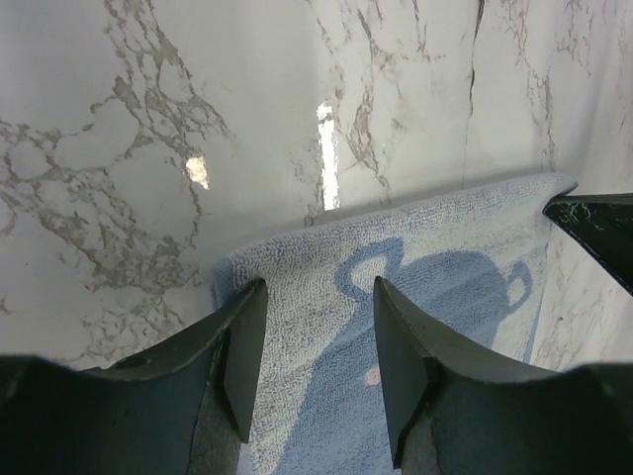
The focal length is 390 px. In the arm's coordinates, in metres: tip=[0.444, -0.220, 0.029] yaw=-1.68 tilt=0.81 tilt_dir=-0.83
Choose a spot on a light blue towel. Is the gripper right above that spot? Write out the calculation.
Light blue towel: pixel (465, 251)
Going straight down, the gripper lands at: (300, 276)
Gap right in the picture ≈ 0.110 m
Gap up in the picture ≈ -0.012 m (measured in the arm's xy plane; from this camera angle, the point appears above the landing spot)
Picture right, in the arm's axes = (cos(yaw), sin(yaw)) = (cos(-1.68), sin(-1.68)) = (-0.109, -0.994)
Picture up, in the arm's axes = (-sin(yaw), cos(yaw)) = (0.994, -0.109)
Move = gap right × picture right + gap up × picture up = 0.110 × (-0.109, -0.994) + (-0.012) × (0.994, -0.109) = (-0.024, -0.108) m
Target = tip + move = (0.444, -0.220) + (-0.024, -0.108) = (0.420, -0.328) m
Length of the move = √((-0.024)² + (-0.108)²) = 0.111 m
Lined up (within 0.02 m)? 0.111 ≥ 0.02, so no
